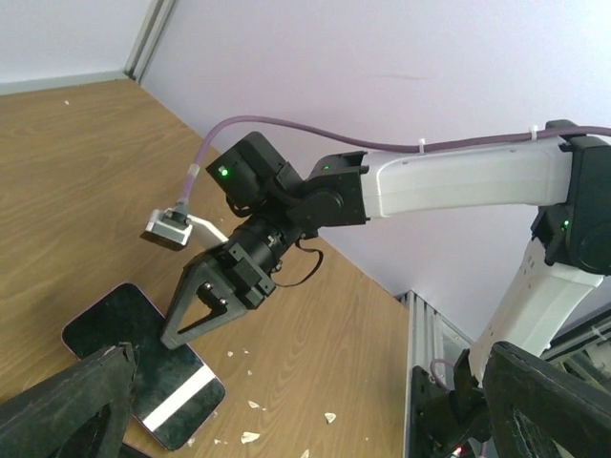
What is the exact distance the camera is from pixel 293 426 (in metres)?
0.421

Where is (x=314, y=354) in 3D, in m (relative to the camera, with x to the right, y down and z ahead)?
(0.014, 0.167, 0.516)

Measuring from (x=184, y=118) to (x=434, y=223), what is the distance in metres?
0.543

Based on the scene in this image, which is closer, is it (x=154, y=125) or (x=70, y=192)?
(x=70, y=192)

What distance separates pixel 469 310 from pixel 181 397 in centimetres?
66.0

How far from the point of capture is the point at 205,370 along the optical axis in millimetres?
349

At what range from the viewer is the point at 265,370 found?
1.470 feet

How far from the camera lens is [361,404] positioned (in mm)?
507

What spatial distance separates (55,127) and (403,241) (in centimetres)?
61.8

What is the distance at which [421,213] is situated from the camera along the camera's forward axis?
72.6 cm

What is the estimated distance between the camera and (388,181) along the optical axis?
35.4 cm

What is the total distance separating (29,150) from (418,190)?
45.1 cm

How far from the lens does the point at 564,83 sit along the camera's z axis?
571 millimetres

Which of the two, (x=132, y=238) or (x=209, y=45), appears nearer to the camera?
(x=132, y=238)

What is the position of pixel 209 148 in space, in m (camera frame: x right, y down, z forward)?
(-0.176, -0.158, 0.699)

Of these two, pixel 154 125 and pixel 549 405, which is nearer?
pixel 549 405

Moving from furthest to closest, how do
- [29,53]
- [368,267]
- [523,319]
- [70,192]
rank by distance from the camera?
[368,267]
[29,53]
[70,192]
[523,319]

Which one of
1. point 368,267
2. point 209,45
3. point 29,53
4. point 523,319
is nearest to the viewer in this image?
point 523,319

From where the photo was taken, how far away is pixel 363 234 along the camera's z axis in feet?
2.560

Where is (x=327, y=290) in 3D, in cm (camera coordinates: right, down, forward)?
(4.0, 9.7, 63.3)

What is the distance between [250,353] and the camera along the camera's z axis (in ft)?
1.476

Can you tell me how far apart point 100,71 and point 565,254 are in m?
0.755

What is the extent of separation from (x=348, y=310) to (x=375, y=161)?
13.06 inches
